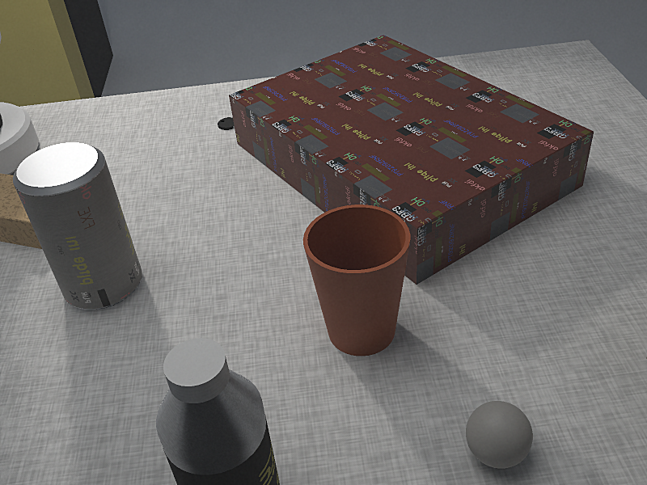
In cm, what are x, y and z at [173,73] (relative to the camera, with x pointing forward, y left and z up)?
(238.0, 51.7, 58.4)

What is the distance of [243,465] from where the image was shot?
352 millimetres

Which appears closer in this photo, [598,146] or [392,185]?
[392,185]

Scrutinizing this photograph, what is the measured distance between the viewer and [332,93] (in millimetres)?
685

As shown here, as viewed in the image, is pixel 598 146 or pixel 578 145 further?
pixel 598 146

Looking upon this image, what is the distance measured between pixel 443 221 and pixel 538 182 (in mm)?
111

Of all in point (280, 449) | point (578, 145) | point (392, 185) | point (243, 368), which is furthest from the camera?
point (578, 145)

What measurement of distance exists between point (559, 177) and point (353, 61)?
25.7cm

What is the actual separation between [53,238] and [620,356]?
1.362 feet

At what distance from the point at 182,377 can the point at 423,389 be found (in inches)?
8.06

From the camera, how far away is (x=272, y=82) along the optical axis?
71.3 cm

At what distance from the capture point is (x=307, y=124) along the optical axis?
0.642m

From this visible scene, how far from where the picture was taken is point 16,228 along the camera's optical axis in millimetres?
616

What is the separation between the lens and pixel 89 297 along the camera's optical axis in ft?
1.790

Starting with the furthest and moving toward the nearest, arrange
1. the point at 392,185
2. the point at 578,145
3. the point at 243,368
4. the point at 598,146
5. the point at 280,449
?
the point at 598,146, the point at 578,145, the point at 392,185, the point at 243,368, the point at 280,449

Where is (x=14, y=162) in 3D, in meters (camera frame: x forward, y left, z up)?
(0.721, 0.322, 0.083)

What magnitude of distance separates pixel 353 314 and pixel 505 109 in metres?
0.283

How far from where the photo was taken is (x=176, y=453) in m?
0.341

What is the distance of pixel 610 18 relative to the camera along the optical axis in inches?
96.83

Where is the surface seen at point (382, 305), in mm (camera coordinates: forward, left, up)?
(465, -40, -42)

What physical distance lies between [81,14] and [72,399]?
1955 millimetres

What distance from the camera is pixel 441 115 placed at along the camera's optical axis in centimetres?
63.8

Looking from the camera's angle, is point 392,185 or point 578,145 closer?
point 392,185
